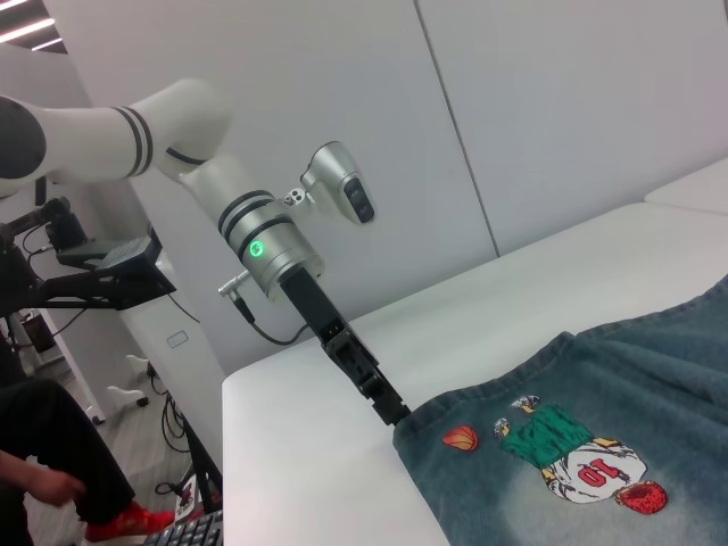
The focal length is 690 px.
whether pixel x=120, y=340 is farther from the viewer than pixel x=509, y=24 yes
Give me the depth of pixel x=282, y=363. about 85.4 cm
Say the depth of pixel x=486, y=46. about 85.4 cm
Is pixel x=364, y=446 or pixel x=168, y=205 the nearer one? pixel x=364, y=446
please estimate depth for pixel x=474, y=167 about 89.6 cm
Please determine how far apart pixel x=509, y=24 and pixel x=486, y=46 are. about 3.7 cm
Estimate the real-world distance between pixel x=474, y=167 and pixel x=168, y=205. about 38.8 cm
